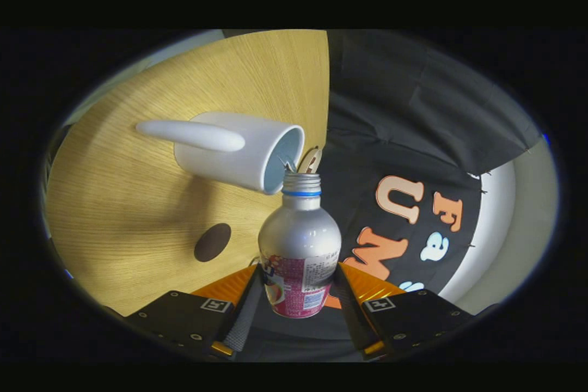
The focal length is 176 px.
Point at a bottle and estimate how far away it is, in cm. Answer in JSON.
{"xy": [299, 239], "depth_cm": 10.5}
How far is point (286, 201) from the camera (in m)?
0.12
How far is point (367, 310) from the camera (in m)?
0.07
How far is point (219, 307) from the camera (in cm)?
6.7
